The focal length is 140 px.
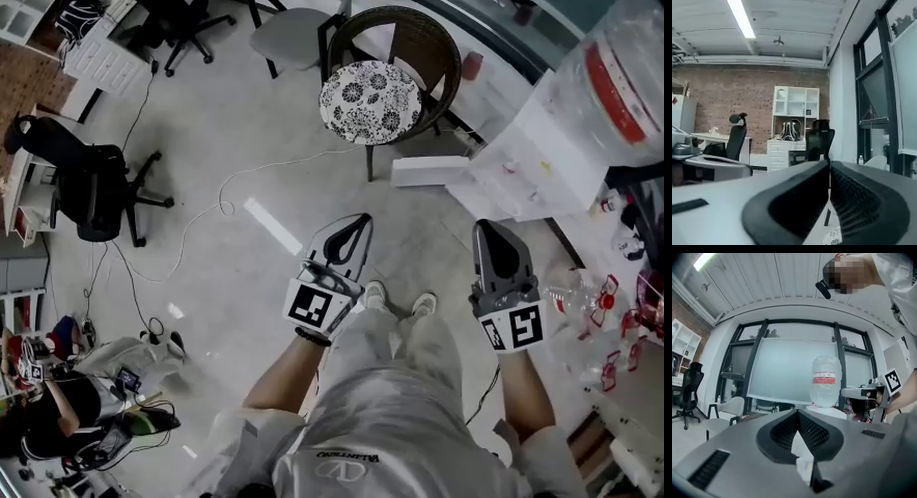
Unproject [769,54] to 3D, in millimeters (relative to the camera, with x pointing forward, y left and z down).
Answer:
(3417, 735, -1751)

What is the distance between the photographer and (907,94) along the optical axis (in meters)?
1.007

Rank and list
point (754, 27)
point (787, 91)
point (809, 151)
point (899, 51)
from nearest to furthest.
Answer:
point (899, 51)
point (809, 151)
point (754, 27)
point (787, 91)

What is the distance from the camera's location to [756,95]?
10.965 feet

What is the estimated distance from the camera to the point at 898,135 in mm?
1145

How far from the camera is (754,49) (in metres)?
2.969

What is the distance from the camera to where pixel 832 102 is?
9.214ft

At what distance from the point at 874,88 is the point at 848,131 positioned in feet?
2.677

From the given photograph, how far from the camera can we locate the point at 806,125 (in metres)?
3.026

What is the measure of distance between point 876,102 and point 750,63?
2.916 meters

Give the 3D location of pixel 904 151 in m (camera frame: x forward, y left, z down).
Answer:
(1.078, -1.060, 0.341)

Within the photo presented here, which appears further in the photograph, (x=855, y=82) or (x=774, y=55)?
(x=774, y=55)

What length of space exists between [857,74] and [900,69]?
1054 millimetres

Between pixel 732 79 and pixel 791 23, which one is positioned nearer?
pixel 791 23

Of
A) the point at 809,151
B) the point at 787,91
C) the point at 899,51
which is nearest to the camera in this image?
the point at 899,51

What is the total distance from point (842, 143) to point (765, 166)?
1971mm

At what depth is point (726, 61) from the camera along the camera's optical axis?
3136mm

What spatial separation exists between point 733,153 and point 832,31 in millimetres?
2599

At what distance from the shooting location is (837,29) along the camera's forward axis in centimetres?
203.6

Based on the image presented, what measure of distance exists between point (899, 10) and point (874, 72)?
36.30 inches

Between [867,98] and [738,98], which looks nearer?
[867,98]

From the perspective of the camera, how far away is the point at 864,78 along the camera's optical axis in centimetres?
192.8

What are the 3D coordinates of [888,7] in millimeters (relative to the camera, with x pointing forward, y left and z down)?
(1041, -1108, -1438)
